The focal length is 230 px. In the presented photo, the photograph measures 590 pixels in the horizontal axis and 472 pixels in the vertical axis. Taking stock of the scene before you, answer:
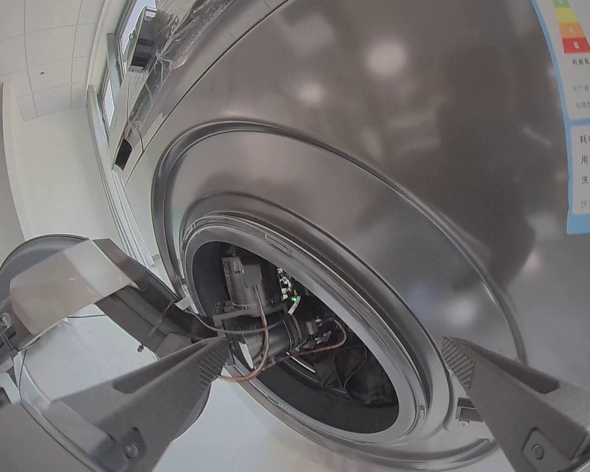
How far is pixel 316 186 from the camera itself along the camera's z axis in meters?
0.107

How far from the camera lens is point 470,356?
68mm

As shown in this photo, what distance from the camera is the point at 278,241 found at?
14.3 cm

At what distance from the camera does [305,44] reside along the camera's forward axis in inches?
2.96

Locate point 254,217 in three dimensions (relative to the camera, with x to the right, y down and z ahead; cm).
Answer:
(-2.7, -1.2, 15.5)

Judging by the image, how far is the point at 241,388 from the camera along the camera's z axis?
400mm

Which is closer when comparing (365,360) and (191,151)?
(191,151)

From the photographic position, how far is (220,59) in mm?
104

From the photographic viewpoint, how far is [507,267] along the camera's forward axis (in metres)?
0.063

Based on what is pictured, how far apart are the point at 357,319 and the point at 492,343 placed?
75mm

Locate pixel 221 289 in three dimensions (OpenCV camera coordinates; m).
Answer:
(-0.114, 0.082, 0.345)

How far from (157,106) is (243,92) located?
114 millimetres

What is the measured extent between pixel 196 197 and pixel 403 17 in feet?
0.638

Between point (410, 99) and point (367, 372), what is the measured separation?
347mm

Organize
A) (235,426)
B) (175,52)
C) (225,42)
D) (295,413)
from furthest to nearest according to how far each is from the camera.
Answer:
(235,426) → (295,413) → (175,52) → (225,42)

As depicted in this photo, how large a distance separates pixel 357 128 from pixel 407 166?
2.4cm

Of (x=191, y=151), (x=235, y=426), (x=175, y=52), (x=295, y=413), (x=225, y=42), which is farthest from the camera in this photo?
(x=235, y=426)

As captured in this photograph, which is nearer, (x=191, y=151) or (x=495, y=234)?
(x=495, y=234)

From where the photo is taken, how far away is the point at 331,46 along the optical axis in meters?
0.070

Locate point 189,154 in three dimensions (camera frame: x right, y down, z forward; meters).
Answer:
(-0.084, -0.063, 0.169)

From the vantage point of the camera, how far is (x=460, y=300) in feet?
0.273

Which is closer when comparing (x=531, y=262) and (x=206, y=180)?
(x=531, y=262)

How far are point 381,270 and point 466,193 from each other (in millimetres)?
55
